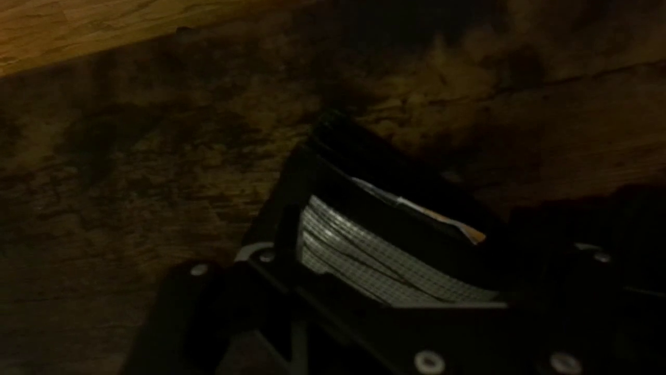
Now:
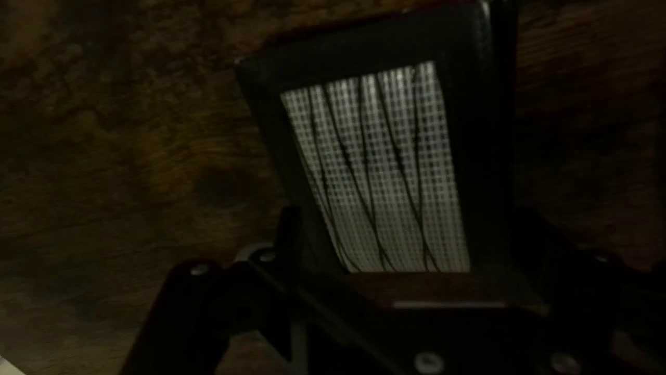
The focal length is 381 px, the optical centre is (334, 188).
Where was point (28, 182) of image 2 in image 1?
[3, 261]
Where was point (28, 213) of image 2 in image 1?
out of view
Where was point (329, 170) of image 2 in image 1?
hidden
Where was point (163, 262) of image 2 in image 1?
[118, 338]
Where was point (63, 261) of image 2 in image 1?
[21, 329]
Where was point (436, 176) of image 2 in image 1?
hidden
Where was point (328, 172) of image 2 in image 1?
hidden
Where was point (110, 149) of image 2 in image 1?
[86, 244]
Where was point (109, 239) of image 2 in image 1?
[70, 314]
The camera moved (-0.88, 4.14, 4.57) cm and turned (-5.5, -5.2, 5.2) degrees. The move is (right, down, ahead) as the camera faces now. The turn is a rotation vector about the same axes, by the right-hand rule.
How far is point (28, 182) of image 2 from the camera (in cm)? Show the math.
In image 1: (3, 261)
Lens distortion: small
Without the rotation = (3, 261) rotated by (5.5, 5.2, -5.2) degrees = (70, 246)
Shift in y = 246 - 182 = 64 px
Pixels from centre = 246 - 188 = 58 px
Depth = (focal length * move down - pixels from centre * move ahead) / shift = (381 * 4.14 - 58 * 4.57) / 64 = (1577.34 - 265.06) / 64 = 1312.28 / 64 = 20.5 cm
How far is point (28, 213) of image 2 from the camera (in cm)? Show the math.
In image 1: out of view, so can't triangulate
Depth by eye ≈ 22.0 cm
